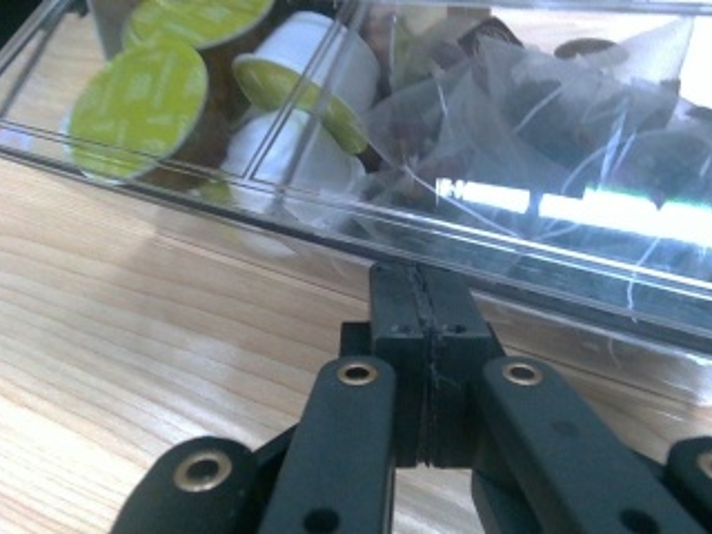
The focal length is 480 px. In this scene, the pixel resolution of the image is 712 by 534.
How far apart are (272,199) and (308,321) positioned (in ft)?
0.254

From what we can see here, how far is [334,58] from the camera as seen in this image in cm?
15.9

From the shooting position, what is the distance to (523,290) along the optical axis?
0.111 metres

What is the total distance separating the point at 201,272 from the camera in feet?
0.760

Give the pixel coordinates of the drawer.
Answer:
(366, 210)

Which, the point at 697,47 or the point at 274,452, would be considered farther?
the point at 697,47

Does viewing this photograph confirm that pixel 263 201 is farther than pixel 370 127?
No

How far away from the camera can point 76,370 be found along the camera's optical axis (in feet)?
0.658

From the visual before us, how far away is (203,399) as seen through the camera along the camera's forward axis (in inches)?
7.20

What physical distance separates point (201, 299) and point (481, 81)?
0.148 meters

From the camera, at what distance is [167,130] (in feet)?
0.481

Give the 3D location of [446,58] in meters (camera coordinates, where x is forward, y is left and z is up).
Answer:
(0.167, -0.032, 0.073)

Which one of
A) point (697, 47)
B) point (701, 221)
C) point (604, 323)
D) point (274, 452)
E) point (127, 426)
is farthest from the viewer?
point (127, 426)

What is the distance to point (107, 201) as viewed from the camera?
28.4cm

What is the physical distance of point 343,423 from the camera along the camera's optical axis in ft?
0.204

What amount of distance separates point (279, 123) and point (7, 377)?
0.514ft

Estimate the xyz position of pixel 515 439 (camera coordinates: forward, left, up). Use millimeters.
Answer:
(60, -20, -22)
